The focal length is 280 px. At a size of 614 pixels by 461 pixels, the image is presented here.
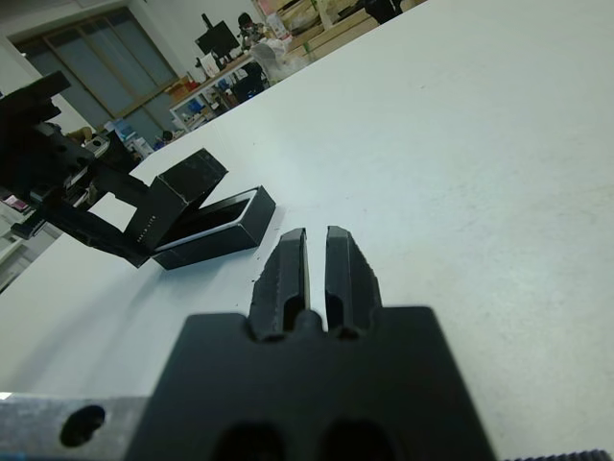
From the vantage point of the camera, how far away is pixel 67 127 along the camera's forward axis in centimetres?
266.4

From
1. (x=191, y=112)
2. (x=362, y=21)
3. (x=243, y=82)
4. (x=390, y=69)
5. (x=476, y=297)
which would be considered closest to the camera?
(x=476, y=297)

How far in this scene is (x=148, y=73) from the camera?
348.8cm

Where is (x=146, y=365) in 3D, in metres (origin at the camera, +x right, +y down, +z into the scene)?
(-0.104, 0.073, 0.173)

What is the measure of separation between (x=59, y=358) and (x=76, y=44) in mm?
4190

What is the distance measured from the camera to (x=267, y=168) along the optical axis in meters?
0.304

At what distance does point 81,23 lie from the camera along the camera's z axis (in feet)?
9.648

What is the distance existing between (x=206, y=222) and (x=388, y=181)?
14.3 cm

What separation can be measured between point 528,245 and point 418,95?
189mm

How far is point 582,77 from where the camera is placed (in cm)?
16.0

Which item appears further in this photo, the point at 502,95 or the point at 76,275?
the point at 76,275

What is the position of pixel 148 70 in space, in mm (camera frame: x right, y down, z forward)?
(-2087, -2175, 3491)

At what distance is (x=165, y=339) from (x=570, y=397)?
19.7 cm

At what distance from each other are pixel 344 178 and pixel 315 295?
98 millimetres

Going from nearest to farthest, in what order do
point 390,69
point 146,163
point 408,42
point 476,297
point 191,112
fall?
point 476,297, point 390,69, point 408,42, point 146,163, point 191,112

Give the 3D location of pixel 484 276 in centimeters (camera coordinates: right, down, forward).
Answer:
(6.5, 1.1, 11.0)

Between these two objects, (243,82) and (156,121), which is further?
(156,121)

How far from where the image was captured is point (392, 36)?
0.424 metres

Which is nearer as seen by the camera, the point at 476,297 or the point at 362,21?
the point at 476,297

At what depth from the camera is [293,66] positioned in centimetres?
183.6

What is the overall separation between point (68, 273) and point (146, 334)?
1.031 ft

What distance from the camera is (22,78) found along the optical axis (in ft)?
7.952

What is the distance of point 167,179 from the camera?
20.0 centimetres
